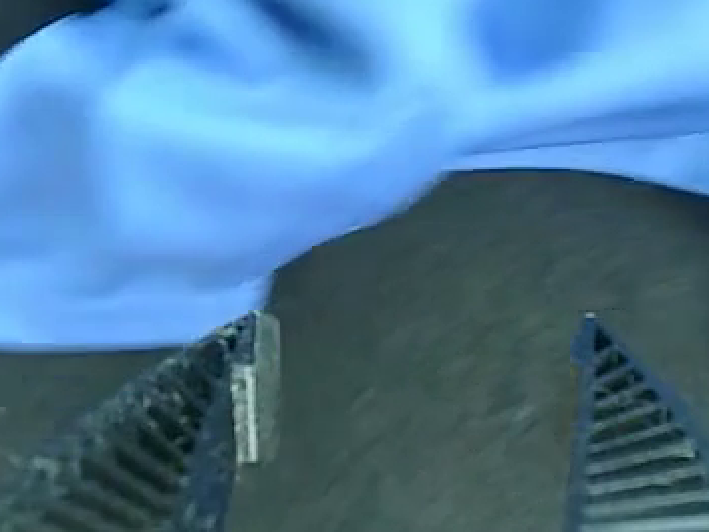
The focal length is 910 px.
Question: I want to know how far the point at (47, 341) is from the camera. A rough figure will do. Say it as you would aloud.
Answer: twenty-two centimetres

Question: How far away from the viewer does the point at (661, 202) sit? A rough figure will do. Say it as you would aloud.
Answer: twenty-one centimetres

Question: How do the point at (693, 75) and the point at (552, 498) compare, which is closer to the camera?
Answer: the point at (693, 75)

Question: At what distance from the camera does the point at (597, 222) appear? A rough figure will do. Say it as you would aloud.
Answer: twenty-one centimetres

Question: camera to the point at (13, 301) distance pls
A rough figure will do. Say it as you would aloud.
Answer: twenty-one centimetres

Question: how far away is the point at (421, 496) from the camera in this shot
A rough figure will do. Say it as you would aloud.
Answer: twenty-four centimetres

